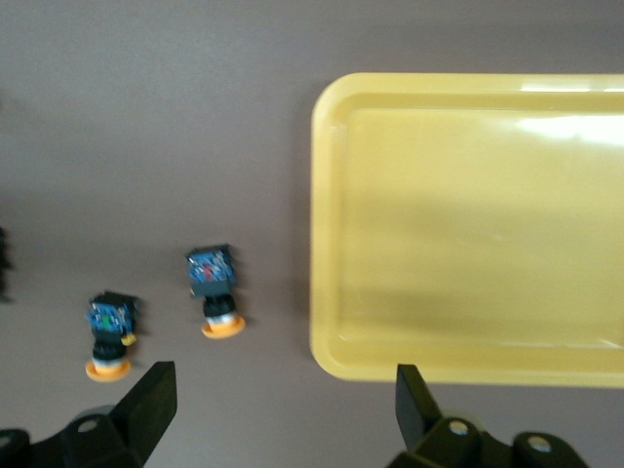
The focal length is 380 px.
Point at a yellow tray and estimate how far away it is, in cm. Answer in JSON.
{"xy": [468, 224], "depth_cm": 33.4}
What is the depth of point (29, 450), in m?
0.10
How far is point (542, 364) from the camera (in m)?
0.35
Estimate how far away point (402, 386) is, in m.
0.14
